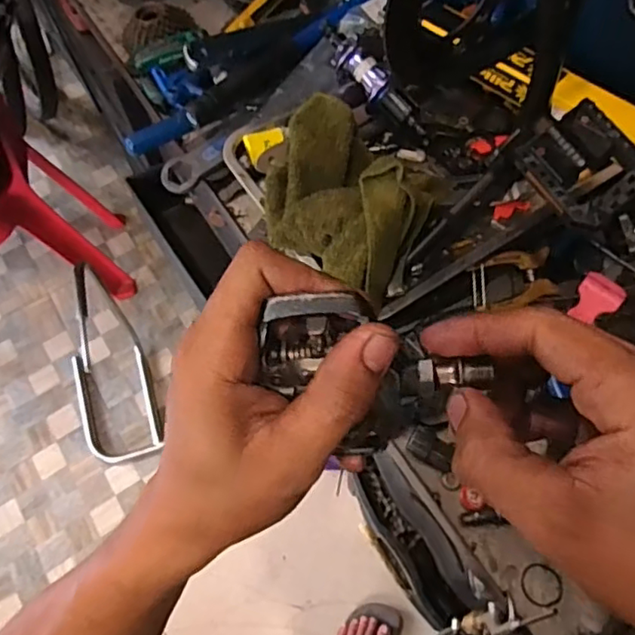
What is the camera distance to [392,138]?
2.256 feet

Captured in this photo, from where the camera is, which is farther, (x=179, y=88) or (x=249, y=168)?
(x=179, y=88)

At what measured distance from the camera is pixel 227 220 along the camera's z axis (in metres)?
0.726

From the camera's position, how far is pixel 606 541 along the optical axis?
18.7 centimetres

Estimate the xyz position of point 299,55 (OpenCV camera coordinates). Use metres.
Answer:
(-0.023, -0.338, 0.754)

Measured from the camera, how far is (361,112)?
699mm

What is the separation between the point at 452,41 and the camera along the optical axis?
14.17 inches

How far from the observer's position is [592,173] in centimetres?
44.3

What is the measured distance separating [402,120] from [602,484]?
55.9 cm

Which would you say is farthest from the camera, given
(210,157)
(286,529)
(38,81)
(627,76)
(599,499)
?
(38,81)

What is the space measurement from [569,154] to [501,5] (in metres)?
0.139

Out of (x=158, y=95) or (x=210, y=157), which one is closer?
(x=210, y=157)

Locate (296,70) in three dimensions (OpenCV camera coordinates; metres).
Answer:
(-0.026, -0.318, 0.754)

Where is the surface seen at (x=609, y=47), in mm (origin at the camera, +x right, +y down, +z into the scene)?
(304, -281, 596)

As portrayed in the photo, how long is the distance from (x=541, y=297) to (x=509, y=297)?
0.036 metres

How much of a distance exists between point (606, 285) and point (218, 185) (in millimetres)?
464

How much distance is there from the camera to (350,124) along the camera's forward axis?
65.4 centimetres

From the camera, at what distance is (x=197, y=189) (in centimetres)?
72.6

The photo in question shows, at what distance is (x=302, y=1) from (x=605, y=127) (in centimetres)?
53.7

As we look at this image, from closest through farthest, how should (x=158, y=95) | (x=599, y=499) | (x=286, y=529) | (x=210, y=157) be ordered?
(x=599, y=499), (x=210, y=157), (x=158, y=95), (x=286, y=529)

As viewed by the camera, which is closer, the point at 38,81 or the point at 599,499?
the point at 599,499

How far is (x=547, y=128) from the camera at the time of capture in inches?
17.69
